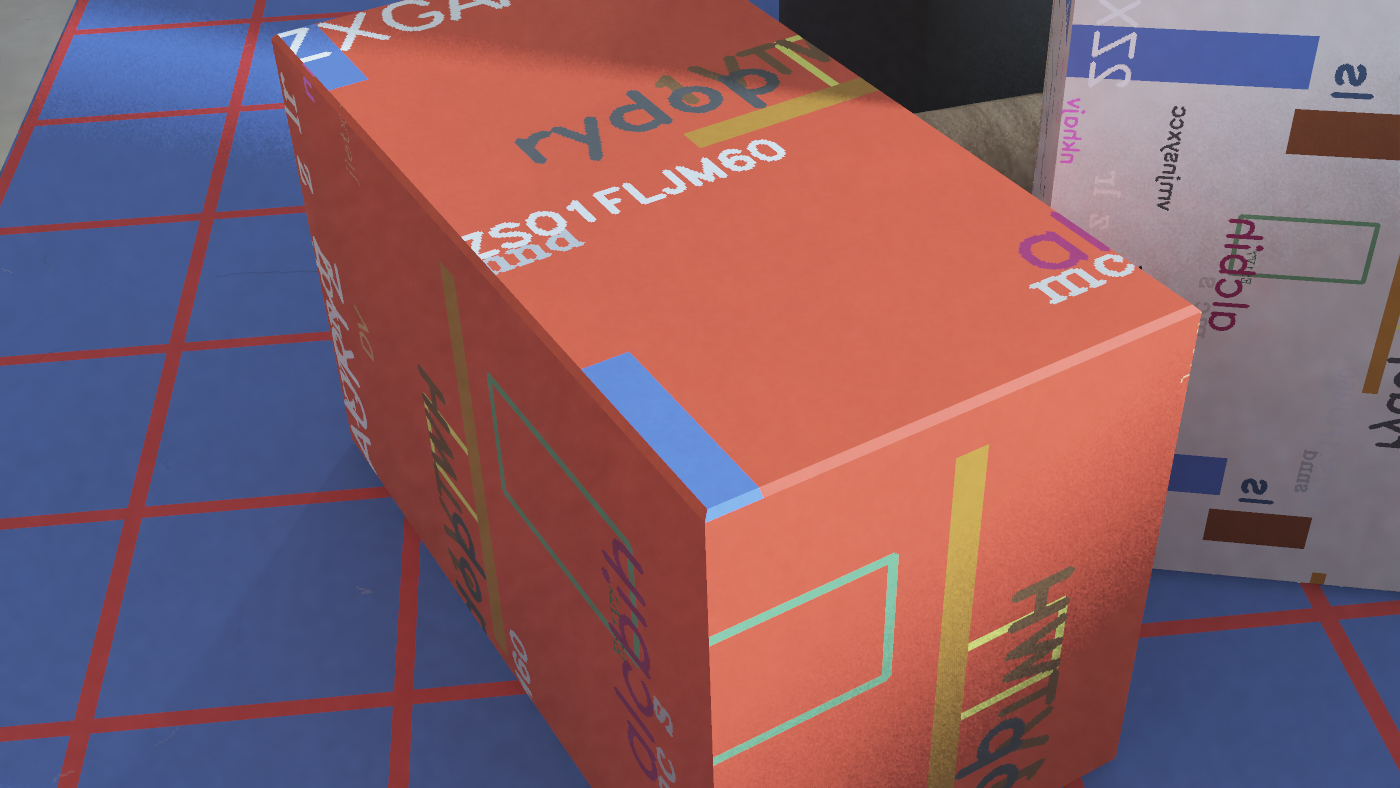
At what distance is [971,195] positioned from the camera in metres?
0.204

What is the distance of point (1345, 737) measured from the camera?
235mm

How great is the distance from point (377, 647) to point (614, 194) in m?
0.087

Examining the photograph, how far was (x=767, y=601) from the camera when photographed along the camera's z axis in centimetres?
17.2

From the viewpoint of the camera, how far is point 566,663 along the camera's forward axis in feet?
0.722

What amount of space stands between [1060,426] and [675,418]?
43mm

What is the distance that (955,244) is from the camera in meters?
0.196

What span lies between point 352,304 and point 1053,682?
0.118 meters

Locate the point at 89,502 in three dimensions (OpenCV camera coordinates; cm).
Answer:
(-10.1, 1.8, 28.0)

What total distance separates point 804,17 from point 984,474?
0.209 m

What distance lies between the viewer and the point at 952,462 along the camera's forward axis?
0.176 meters

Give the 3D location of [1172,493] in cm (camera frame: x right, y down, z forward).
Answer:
(7.0, 1.5, 25.0)

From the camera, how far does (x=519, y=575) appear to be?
22.5 cm

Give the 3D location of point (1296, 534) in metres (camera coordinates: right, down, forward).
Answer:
(0.089, 0.021, 0.251)

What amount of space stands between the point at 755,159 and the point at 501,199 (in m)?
0.032

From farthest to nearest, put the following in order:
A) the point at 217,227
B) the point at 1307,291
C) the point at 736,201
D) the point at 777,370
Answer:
the point at 217,227 → the point at 1307,291 → the point at 736,201 → the point at 777,370

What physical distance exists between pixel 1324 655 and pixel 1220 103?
0.284 feet

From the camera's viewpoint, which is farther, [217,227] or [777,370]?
[217,227]

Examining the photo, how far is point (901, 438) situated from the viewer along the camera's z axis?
17.0 cm

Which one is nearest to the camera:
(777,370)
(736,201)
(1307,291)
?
(777,370)

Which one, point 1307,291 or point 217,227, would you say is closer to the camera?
point 1307,291

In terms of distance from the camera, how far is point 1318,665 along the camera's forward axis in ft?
0.804
